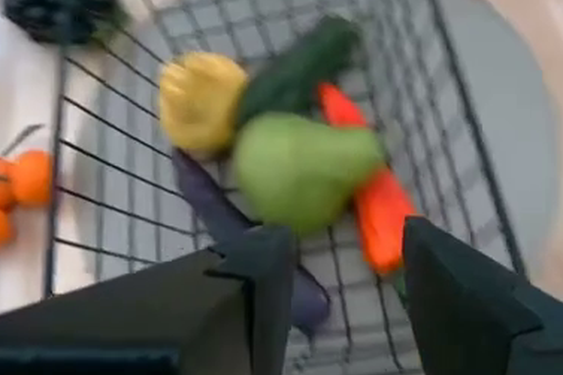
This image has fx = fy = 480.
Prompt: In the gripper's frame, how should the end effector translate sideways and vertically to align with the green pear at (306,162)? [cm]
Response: 0.2 centimetres left and 4.8 centimetres down

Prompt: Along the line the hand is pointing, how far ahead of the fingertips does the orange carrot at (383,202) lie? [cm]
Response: 18.0 centimetres

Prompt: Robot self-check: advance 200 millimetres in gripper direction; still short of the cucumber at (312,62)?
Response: yes

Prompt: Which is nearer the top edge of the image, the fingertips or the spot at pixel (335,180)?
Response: the spot at pixel (335,180)

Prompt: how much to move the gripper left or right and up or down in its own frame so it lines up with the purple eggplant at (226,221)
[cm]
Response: 5.6 centimetres left and 10.3 centimetres down

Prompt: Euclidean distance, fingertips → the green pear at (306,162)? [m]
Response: 0.176 metres

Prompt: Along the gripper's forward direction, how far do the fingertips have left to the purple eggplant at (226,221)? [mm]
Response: 197 millimetres

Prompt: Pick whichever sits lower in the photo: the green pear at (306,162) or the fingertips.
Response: the fingertips

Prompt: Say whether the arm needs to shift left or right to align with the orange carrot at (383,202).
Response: right

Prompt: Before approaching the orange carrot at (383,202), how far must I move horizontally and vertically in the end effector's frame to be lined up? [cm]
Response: 4.8 centimetres right and 7.9 centimetres down

